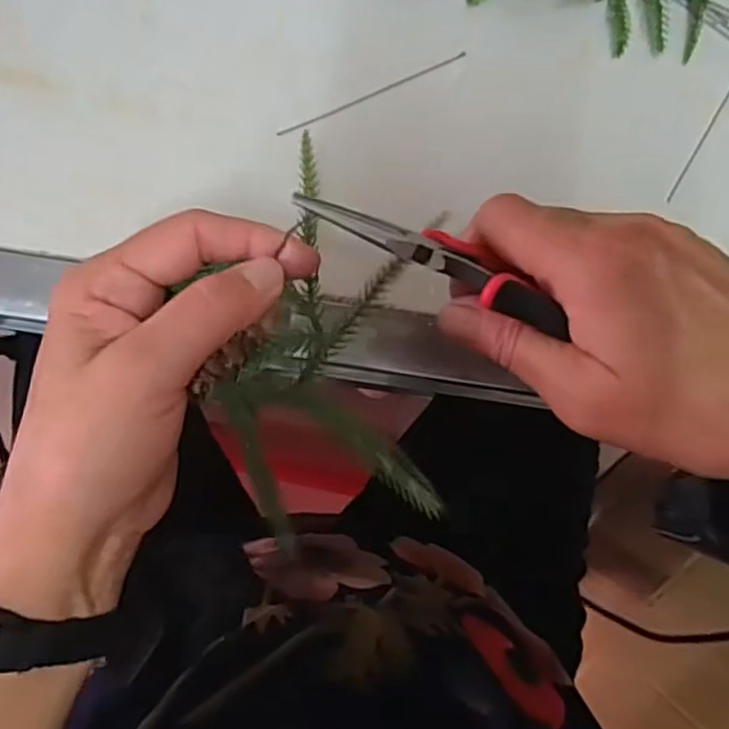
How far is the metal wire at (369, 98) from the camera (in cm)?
33.9
